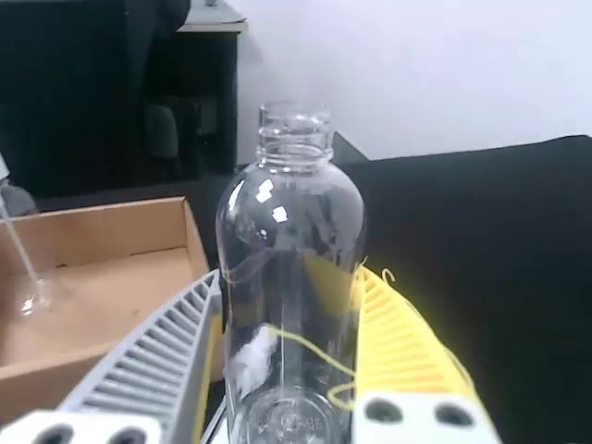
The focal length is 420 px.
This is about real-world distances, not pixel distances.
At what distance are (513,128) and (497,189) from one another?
1.092ft

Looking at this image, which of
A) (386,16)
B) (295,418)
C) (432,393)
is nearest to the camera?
(432,393)

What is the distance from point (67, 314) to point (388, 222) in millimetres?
329

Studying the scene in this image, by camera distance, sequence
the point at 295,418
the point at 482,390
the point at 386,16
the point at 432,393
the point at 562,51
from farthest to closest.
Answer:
the point at 386,16 > the point at 562,51 > the point at 482,390 > the point at 295,418 > the point at 432,393

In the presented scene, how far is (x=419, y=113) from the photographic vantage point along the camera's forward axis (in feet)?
3.375

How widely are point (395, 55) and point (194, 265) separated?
0.893 m

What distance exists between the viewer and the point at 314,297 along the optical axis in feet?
0.353

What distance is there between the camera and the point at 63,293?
0.360 meters

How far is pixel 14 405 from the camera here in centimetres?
25.6

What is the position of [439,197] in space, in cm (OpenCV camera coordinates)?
(19.4, -2.3, 53.2)

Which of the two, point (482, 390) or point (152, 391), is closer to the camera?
point (152, 391)

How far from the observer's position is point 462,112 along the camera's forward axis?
36.03 inches

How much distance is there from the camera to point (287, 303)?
10.8 centimetres

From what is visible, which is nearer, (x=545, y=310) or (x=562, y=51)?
(x=545, y=310)

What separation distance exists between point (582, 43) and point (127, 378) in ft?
2.786

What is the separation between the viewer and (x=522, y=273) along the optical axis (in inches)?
15.89

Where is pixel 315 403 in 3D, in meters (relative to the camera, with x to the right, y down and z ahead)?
(0.008, 0.051, 0.115)

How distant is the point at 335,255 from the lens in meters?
0.106

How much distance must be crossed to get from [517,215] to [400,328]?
1.540 feet

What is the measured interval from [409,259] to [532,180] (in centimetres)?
29.4

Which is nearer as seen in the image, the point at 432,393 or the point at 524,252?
the point at 432,393

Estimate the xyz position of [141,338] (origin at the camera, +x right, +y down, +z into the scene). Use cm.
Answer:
(-3.2, 2.8, 9.5)

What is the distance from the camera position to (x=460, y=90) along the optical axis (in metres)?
0.908
